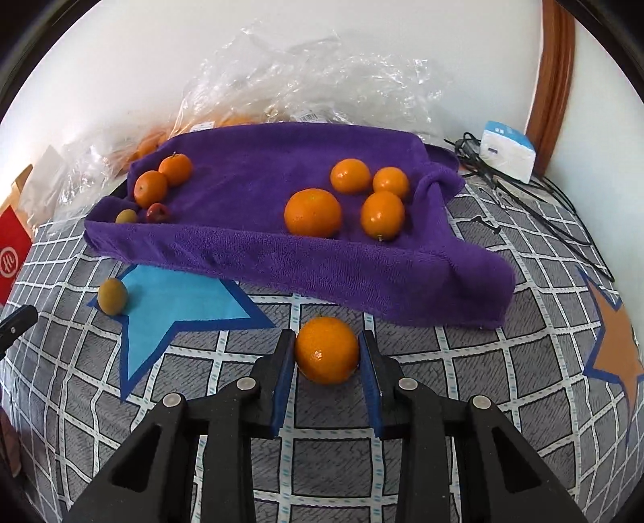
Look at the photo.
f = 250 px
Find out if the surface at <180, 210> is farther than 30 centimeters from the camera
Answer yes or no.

No.

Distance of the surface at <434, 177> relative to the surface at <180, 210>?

22 centimeters.

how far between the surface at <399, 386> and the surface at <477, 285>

8 centimeters.

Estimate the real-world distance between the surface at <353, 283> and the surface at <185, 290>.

11 centimeters.

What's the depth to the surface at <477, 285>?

12 centimeters.

